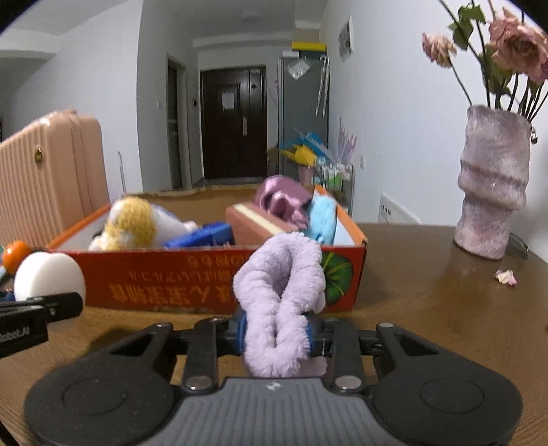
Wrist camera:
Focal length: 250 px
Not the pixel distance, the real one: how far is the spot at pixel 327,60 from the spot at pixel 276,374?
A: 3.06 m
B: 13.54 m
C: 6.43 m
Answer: A
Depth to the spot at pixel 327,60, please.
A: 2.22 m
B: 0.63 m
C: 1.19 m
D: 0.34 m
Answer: A
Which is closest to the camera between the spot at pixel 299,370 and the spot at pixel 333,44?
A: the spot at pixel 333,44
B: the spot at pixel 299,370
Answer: B
